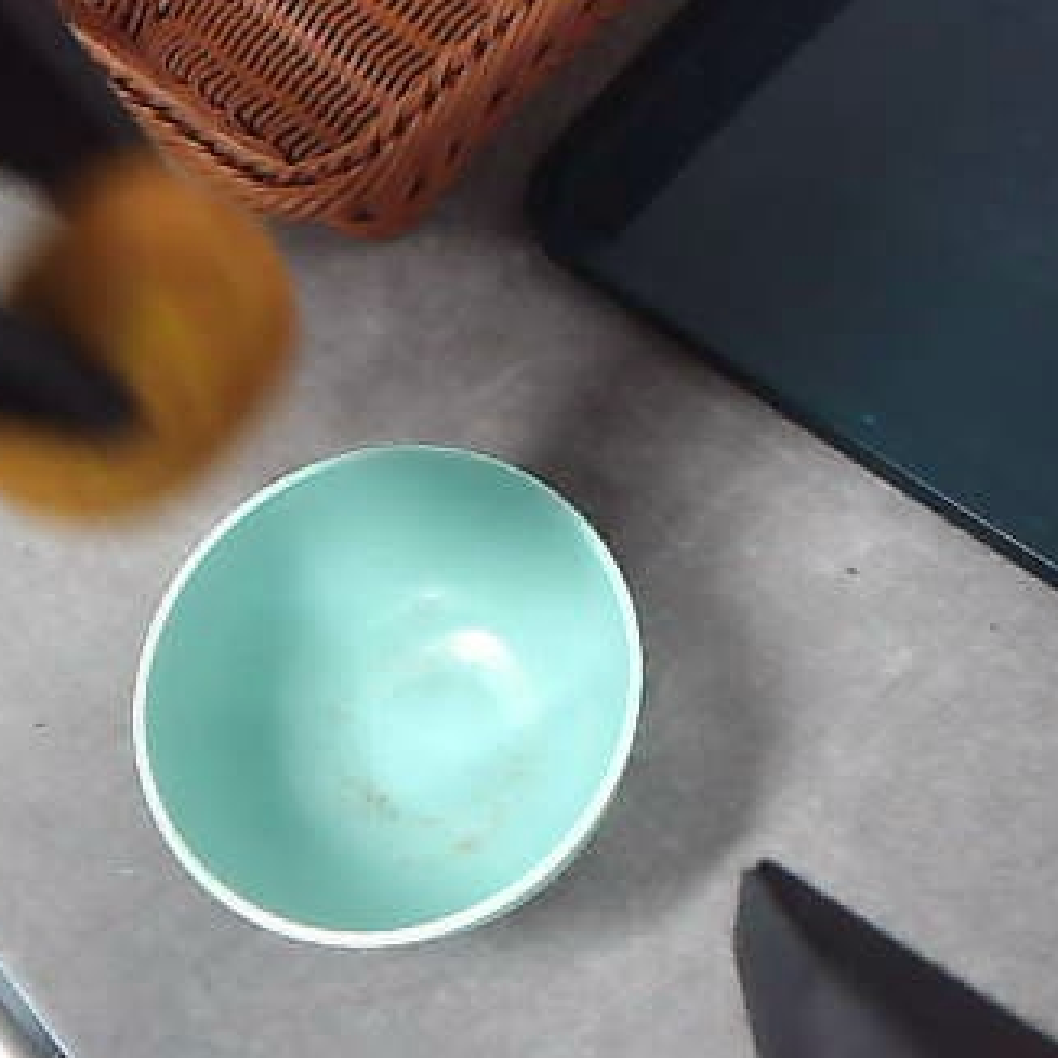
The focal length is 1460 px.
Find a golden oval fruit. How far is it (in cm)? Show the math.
Position in the image: (128, 345)
Edge pixels: (21, 276), (234, 436)
Span in the image = sqrt((234 - 21)^2 + (436 - 276)^2) = 266 px
True span: about 4.1 cm
Distance = focal length * true span / span in the image = 1460 * 4.1 / 266 = 22.5 cm
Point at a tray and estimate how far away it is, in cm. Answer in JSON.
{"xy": [997, 245], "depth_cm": 38.5}
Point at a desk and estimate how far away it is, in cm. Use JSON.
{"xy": [838, 864], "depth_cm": 34.0}
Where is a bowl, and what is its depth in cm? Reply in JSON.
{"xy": [384, 696], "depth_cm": 38.5}
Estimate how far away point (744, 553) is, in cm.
37.7
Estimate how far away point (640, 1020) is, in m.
0.340
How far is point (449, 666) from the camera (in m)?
0.384
